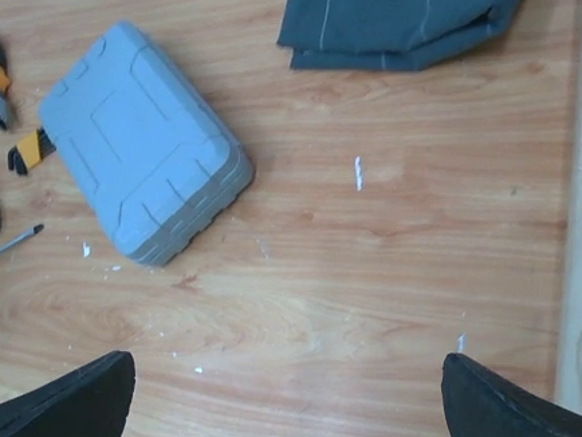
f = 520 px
Prompt: Give your best guess for how wide the grey case near (156, 164) is. No need to be exact.
Response: 12 cm

Prompt: Please tell me the depth of the grey case near (156, 164) as seen from the camera. No need to be exact.
Response: 39 cm

